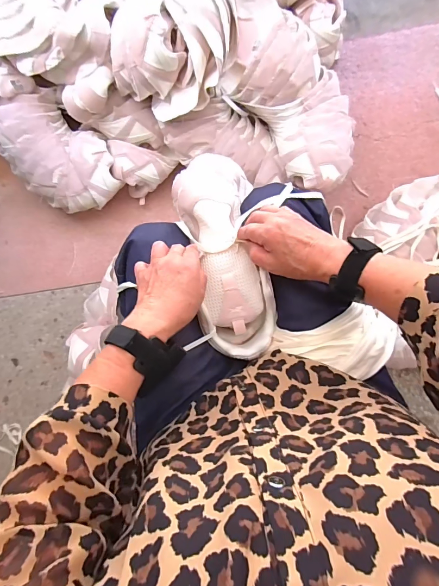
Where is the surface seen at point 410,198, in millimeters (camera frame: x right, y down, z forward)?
(424, -210, 747)

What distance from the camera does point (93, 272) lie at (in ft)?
2.952

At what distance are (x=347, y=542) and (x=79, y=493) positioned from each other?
0.642ft

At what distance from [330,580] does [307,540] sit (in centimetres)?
2.0

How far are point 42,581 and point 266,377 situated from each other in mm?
248

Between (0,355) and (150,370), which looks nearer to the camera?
(150,370)

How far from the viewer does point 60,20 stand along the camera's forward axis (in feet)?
2.178

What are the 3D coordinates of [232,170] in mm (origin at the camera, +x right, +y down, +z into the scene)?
(19, -186, 512)

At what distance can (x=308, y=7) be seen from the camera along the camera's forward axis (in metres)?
0.673

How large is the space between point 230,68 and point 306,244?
0.549 meters

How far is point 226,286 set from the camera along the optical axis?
0.429 meters

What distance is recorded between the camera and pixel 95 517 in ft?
0.890

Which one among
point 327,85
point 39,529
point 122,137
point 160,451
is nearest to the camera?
point 39,529

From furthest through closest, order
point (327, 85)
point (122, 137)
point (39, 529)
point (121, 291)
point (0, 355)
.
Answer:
point (0, 355), point (122, 137), point (327, 85), point (121, 291), point (39, 529)

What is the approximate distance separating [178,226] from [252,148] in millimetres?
380

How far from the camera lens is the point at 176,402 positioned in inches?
16.88

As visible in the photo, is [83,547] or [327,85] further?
[327,85]

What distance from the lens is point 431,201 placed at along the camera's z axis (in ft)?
2.472

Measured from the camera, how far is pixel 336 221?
858mm

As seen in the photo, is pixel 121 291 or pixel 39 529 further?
pixel 121 291

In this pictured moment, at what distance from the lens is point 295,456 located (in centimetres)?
25.9

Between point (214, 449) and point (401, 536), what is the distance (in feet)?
0.530

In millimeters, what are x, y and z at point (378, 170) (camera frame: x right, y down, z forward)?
(401, -309, 851)
